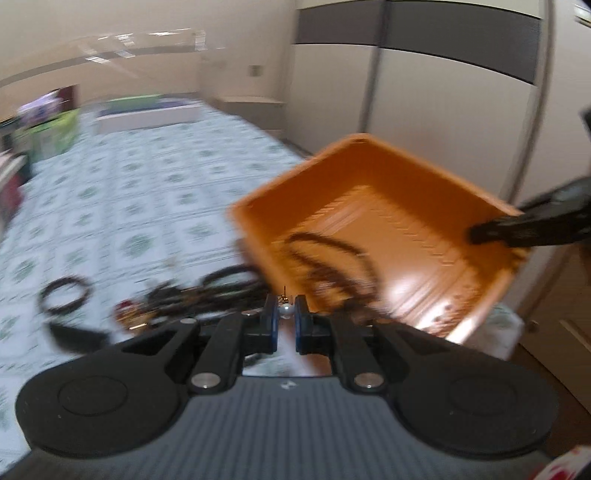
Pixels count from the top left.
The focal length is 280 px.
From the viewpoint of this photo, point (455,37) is 31.3 inches away.
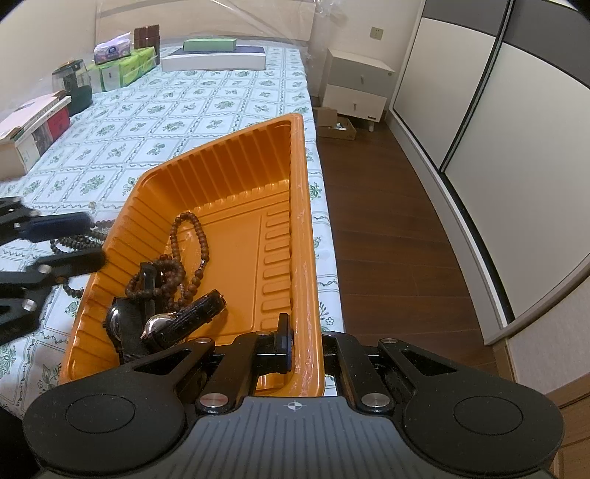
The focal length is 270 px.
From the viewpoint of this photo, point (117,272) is 8.7 inches away.
